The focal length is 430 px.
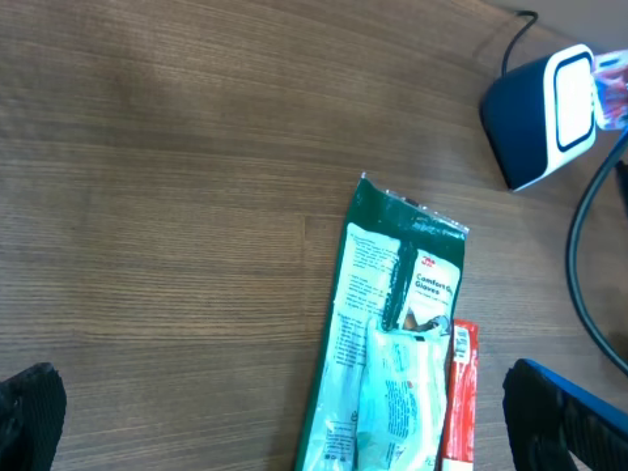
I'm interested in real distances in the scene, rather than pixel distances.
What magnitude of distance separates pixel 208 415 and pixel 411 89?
350 millimetres

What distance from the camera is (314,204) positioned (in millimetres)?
359

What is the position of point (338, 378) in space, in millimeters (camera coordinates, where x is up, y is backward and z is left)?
(-109, -324, -18)

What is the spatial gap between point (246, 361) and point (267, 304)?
0.04m

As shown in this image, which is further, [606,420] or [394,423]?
[394,423]

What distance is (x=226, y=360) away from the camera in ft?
1.00

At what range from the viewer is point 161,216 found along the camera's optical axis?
0.30m

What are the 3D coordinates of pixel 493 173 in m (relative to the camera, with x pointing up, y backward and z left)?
(0.067, -0.470, -0.193)

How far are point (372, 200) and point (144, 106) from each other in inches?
7.85

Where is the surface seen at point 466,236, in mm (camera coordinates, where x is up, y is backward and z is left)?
(-1, -428, -149)

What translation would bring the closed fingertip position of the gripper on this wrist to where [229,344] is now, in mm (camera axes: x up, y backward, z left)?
(-46, -213, 55)

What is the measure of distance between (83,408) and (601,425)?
28.0 centimetres

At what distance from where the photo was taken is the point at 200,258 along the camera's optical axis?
1.008ft

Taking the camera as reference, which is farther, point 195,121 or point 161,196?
point 195,121

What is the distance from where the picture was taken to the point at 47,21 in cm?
28.1

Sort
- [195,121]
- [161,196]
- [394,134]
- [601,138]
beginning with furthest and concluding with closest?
[601,138] → [394,134] → [195,121] → [161,196]

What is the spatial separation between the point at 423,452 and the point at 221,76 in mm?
327

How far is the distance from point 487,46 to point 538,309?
0.30 m

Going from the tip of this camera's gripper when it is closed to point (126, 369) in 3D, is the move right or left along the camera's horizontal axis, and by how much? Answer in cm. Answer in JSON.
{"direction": "left", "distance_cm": 11.7}

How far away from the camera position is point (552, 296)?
1.590 ft

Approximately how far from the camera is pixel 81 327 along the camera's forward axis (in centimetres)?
26.4

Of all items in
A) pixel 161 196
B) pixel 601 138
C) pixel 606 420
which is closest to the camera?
pixel 606 420

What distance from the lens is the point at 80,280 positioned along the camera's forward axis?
268mm

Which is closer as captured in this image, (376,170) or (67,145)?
(67,145)

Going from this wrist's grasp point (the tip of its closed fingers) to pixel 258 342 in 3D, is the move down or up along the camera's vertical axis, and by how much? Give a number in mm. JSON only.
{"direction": "down", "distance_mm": 46}

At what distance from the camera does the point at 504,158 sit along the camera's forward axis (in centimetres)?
46.6

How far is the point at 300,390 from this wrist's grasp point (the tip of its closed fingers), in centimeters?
24.9
